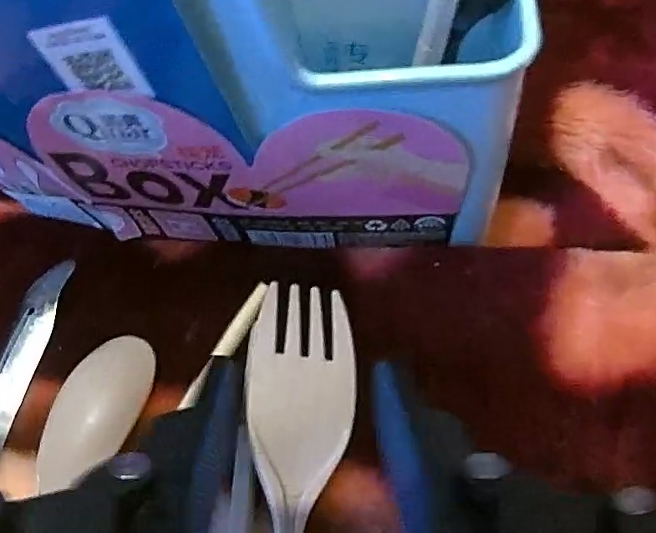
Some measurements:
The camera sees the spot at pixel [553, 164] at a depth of 17 centimetres.
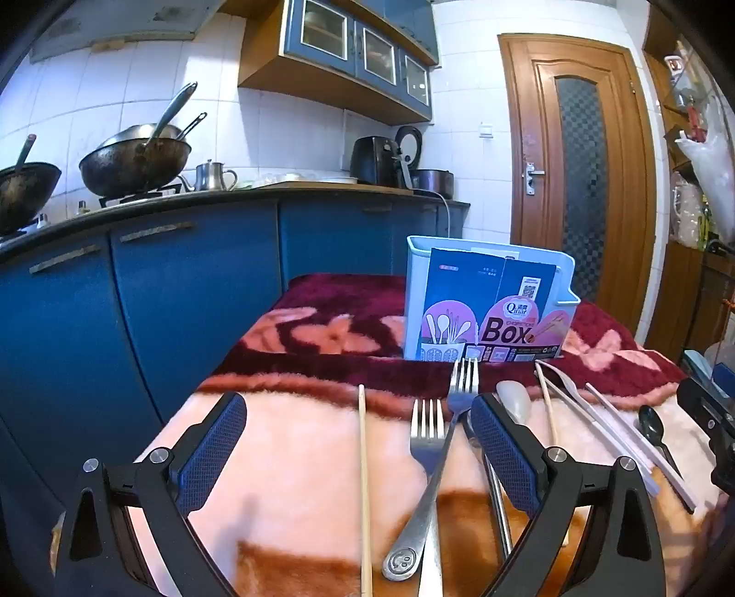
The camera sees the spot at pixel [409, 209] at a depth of 103 centimetres.
